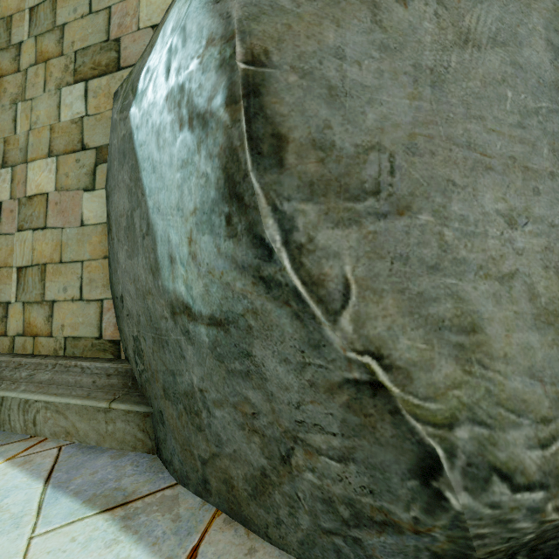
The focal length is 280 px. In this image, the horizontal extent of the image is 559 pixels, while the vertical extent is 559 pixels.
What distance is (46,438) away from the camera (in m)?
2.02

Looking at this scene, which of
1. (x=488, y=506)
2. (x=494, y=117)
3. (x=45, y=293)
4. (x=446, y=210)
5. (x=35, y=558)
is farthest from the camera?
(x=45, y=293)

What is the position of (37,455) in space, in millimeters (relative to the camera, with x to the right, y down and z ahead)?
(-1584, 1150, 1826)

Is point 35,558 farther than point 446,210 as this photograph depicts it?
Yes

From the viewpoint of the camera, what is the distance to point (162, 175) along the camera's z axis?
125 cm

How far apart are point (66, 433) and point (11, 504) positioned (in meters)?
0.57

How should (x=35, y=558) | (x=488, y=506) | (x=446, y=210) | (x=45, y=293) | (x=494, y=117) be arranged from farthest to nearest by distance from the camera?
(x=45, y=293), (x=35, y=558), (x=494, y=117), (x=446, y=210), (x=488, y=506)

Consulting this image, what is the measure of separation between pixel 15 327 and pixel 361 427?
10.4 ft

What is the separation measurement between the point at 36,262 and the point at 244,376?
8.47ft

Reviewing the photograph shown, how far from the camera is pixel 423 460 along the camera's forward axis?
765mm

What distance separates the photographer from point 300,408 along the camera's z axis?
95 cm

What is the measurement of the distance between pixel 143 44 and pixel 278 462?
10.4ft

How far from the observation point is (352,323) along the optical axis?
80 centimetres

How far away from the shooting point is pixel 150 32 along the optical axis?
2.34m

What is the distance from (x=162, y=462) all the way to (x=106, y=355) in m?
1.01

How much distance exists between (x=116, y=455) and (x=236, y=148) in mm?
2012

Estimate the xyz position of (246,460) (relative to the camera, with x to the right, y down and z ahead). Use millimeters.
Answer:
(-138, 766, 1182)

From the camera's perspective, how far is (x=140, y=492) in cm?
148

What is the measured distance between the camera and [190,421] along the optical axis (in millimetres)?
1368

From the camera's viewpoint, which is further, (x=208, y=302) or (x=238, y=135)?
(x=208, y=302)

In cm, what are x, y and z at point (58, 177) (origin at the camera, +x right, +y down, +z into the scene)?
(-200, -92, 252)

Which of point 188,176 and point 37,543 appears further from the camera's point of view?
point 37,543

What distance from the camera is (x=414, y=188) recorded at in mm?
889
